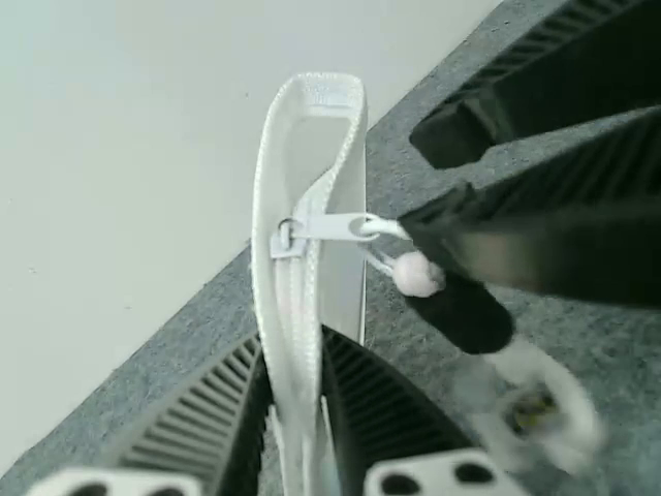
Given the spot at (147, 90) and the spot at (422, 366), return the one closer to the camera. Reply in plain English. The spot at (422, 366) is nearer the lens.
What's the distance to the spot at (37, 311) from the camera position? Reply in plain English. The depth is 436 mm.
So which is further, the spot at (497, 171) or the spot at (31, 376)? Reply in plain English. The spot at (31, 376) is the farther one.
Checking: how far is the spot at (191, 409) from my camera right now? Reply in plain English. Somewhere near 93 mm.
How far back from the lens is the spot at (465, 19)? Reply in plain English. It's about 583 mm away.
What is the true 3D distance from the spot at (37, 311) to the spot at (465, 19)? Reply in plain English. Straight line: 578 mm.
